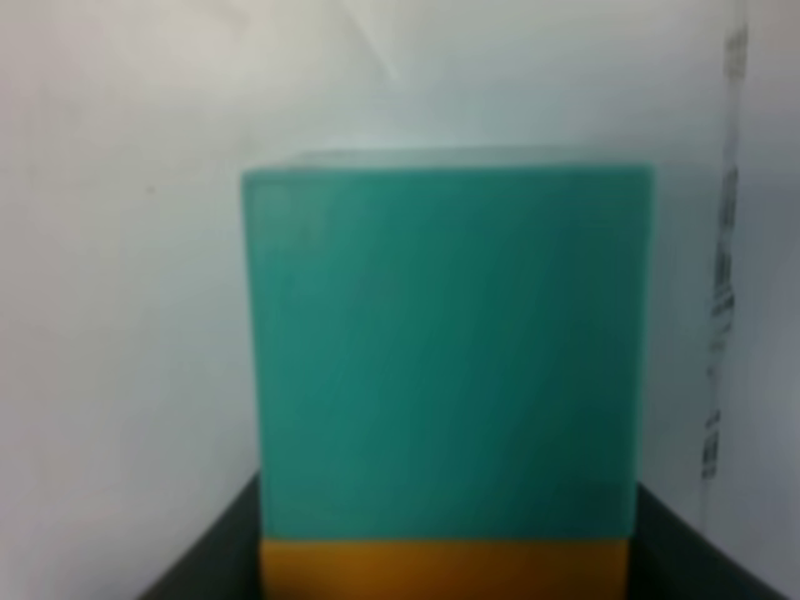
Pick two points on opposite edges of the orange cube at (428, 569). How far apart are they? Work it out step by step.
Physical size ≈ 4.5 cm
Edges: (261, 569), (626, 569)
Size in pixels = 626 - 261 = 365 px
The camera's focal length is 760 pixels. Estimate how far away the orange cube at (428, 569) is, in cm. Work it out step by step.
Distance from the camera = focal length × physical size / size in pixels = 760 × 4.5 / 365 = 9.4 cm
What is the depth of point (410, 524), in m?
0.092
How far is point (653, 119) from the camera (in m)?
0.121
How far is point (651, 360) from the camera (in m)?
0.128
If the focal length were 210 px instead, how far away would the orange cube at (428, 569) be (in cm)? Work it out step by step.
Distance from the camera = focal length × physical size / size in pixels = 210 × 4.5 / 365 = 2.6 cm
